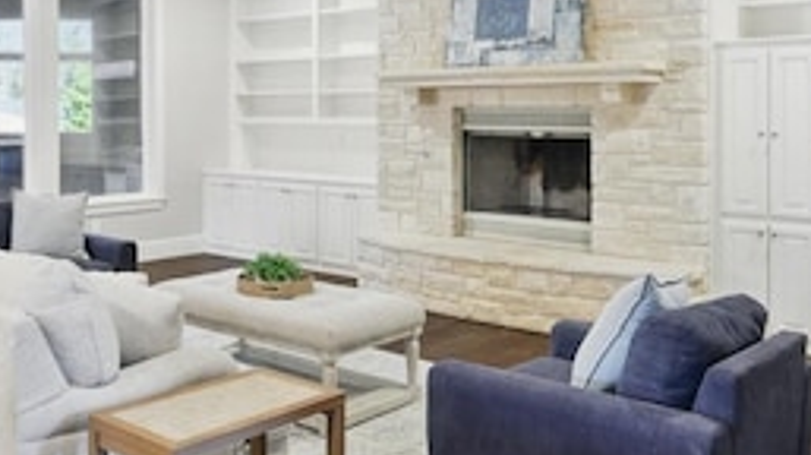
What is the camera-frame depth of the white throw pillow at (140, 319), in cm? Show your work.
Edges: (102, 272), (142, 362)
Actual size across the view ≈ 30.1 cm
Size in pixels = √((142 - 102)² + (362 - 272)²) = 98 px
Focal length ≈ 930 px
Depth = focal length · actual size / size in pixels = 930 · 30.1 / 98 = 285.6 cm
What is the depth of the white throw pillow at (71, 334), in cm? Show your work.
Edges: (62, 296), (108, 384)
Actual size across the view ≈ 27.0 cm
Size in pixels = √((108 - 62)² + (384 - 296)²) = 99 px
Depth = focal length · actual size / size in pixels = 930 · 27.0 / 99 = 253.6 cm
